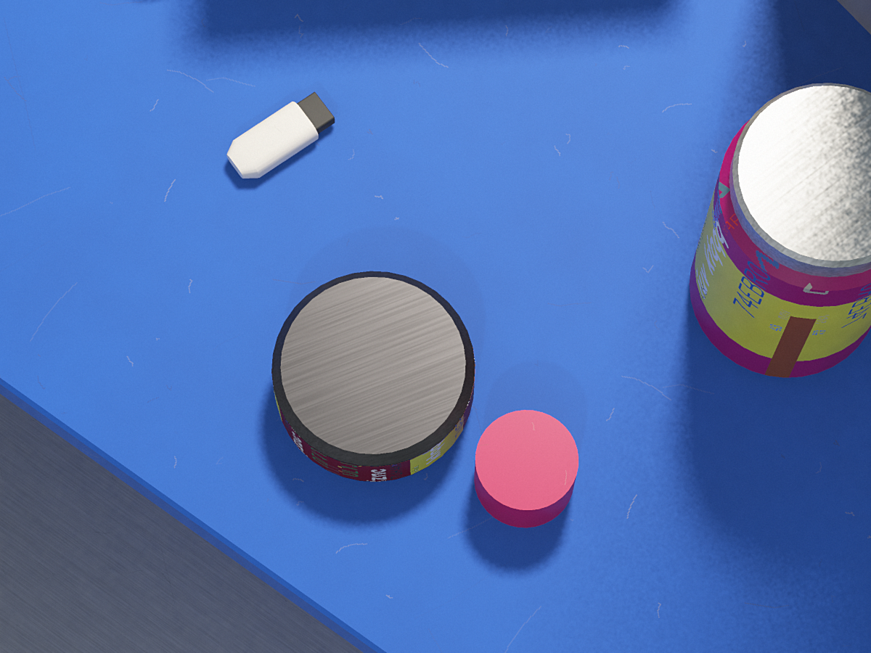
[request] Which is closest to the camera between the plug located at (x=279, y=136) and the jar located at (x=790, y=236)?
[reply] the jar
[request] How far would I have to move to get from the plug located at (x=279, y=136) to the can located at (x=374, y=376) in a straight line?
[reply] 12.6 cm
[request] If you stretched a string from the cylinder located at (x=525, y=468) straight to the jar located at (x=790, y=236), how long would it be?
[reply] 16.0 cm
